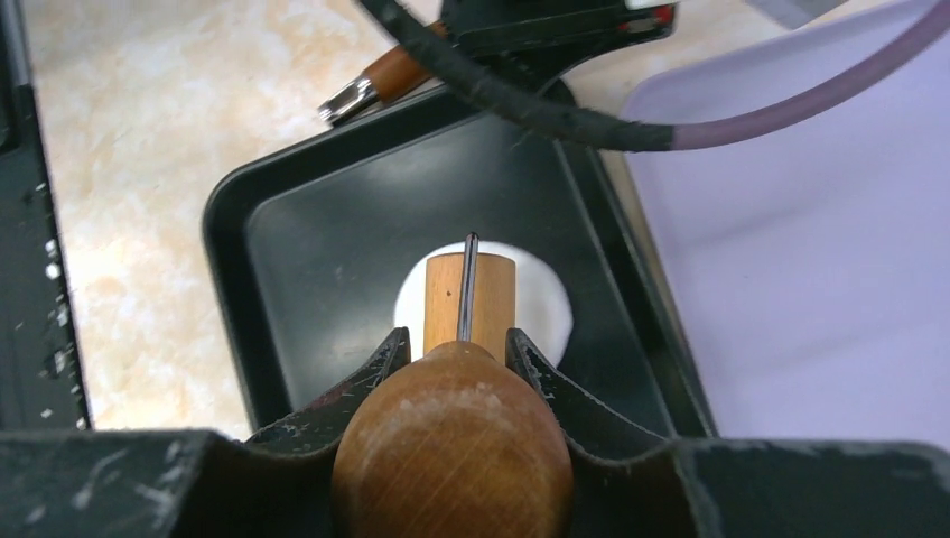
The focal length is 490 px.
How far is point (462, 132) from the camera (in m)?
0.31
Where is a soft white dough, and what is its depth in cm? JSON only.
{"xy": [542, 305], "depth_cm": 27.3}
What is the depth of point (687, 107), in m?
0.30
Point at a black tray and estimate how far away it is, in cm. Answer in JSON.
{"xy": [331, 213], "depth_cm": 31.4}
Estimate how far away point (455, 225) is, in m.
0.30
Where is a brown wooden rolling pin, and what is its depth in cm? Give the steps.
Pixel: (453, 462)
Endpoints: (343, 435), (562, 435)
Size in the image = 562 - 343 = 219 px
Actual size ~ 3.0 cm
Distance = focal length * actual size / size in the image = 490 * 3.0 / 219 = 6.7 cm
